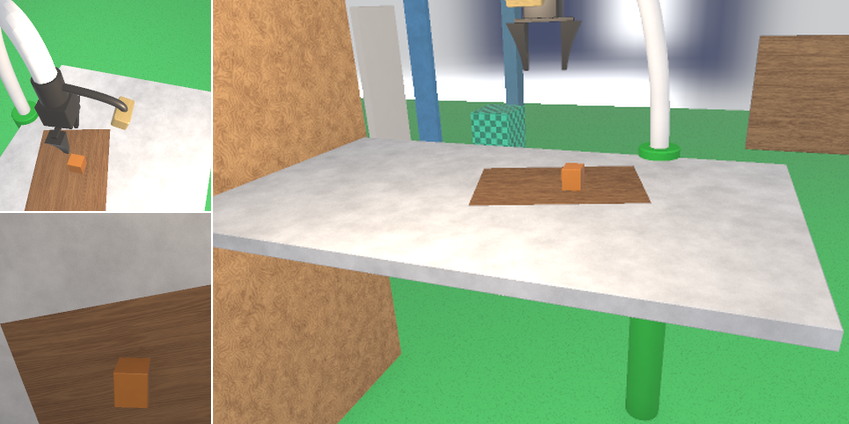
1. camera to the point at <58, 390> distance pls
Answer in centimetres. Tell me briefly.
37.1 centimeters, roughly.
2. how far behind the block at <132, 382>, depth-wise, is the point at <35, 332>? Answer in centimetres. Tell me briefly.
Estimated 5.3 centimeters.
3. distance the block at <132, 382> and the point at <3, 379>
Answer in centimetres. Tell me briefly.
About 16.1 centimeters, straight-line.
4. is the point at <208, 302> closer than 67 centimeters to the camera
Yes.
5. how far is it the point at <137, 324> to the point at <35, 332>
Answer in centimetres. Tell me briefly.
Somewhere around 11.2 centimeters.
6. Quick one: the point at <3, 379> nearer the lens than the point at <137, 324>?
No.
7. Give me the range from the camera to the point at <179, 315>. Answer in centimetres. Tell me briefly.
Its depth is about 31.8 centimeters.
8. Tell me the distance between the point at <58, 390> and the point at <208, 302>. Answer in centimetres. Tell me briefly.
About 20.0 centimeters.
